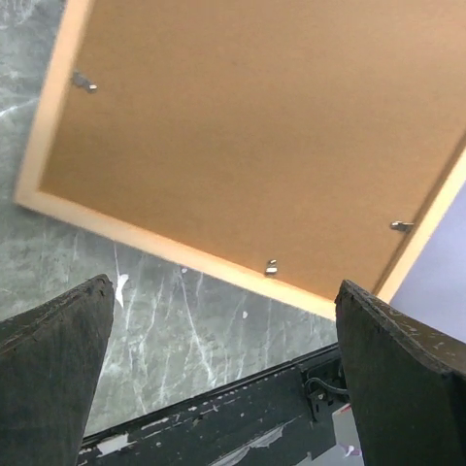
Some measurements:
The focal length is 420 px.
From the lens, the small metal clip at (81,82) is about 29 cm away.
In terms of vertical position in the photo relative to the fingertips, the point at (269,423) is further down.
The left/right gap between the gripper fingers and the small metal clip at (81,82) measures 11 cm to the left.
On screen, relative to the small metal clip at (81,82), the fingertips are lower.
